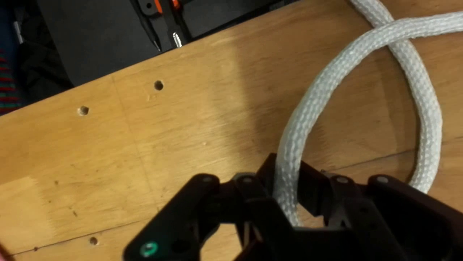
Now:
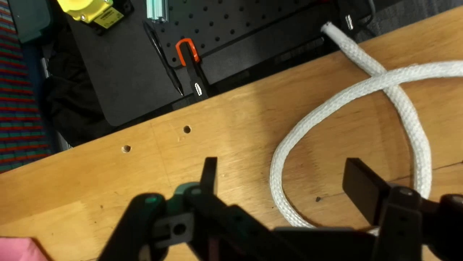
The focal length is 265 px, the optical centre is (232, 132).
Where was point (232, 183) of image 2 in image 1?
[216, 154]
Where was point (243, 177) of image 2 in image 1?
[229, 146]
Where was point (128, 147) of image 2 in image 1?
[85, 108]
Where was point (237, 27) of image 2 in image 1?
out of view
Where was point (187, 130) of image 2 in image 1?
[159, 86]
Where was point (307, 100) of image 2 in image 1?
[314, 46]
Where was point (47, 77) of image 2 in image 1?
[21, 42]
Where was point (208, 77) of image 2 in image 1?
[191, 28]
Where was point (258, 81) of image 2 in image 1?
[249, 21]
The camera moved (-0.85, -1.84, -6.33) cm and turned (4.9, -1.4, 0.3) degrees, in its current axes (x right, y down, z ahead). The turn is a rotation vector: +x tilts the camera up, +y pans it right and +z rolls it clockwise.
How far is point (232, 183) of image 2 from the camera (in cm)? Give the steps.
In image 1: (216, 154)
Lens distortion: small
With the camera's turn undone = (216, 154) rotated by (-4.9, 1.4, -0.3) degrees = (223, 177)
Parallax in x = 223 - 232 = -9 px, too small to triangulate
Estimated depth ≈ 30.4 cm
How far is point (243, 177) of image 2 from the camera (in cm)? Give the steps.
In image 1: (229, 146)
Lens distortion: small
With the camera's turn undone = (229, 146) rotated by (-4.9, 1.4, -0.3) degrees = (236, 169)
Parallax in y = 169 - 177 = -8 px, too small to triangulate
Estimated depth ≈ 30.1 cm
